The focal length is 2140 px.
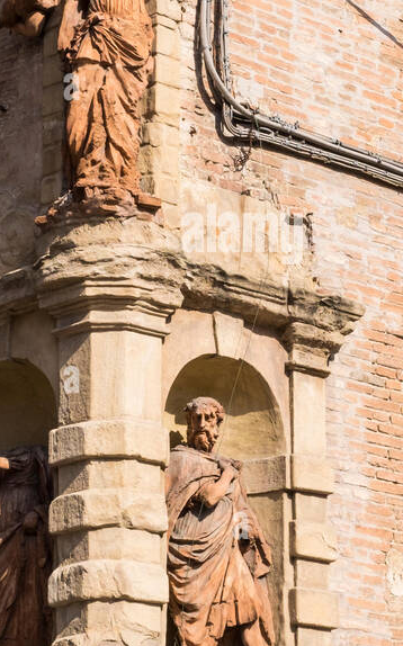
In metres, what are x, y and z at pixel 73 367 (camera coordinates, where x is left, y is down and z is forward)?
(0.73, 0.25, 12.19)

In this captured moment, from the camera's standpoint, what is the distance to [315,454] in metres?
13.0

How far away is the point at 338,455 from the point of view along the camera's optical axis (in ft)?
43.5

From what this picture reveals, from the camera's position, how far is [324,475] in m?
12.9

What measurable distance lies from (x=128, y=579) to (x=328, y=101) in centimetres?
390

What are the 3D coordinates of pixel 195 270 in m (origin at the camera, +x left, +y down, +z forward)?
(0.04, -0.31, 12.55)

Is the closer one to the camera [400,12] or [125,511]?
[125,511]

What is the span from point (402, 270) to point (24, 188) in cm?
269

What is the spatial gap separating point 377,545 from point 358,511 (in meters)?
0.25

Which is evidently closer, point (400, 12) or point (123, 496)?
point (123, 496)

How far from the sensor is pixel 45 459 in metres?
12.5

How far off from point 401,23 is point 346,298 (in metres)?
2.37

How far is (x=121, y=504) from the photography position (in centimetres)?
1183

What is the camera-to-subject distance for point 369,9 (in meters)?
14.6

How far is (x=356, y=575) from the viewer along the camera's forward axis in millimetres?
13106

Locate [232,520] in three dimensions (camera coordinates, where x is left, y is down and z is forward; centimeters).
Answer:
(-18, 115, 1248)

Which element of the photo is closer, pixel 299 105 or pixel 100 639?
pixel 100 639

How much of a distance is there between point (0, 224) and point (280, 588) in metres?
2.76

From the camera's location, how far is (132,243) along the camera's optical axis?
12285mm

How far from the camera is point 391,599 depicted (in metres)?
13.3

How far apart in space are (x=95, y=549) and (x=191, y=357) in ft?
4.71
